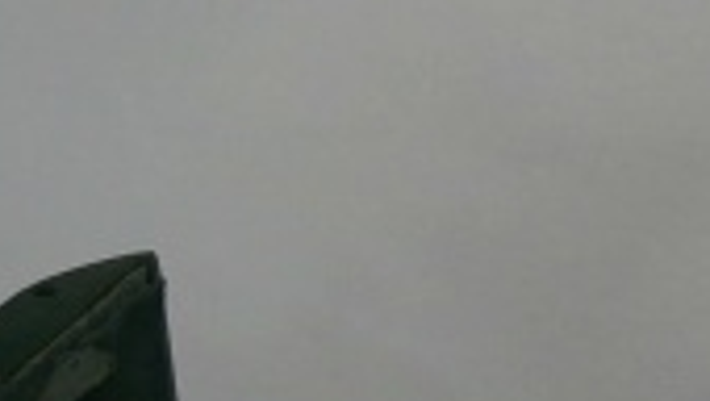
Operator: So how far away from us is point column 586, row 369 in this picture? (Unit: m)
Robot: 0.175m.
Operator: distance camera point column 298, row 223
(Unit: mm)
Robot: 212mm.
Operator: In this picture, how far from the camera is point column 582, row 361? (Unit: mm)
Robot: 176mm.
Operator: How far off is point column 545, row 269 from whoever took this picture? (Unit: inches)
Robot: 7.5in.
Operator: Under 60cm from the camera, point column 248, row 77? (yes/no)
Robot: Yes.
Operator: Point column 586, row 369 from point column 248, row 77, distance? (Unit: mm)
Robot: 120mm.
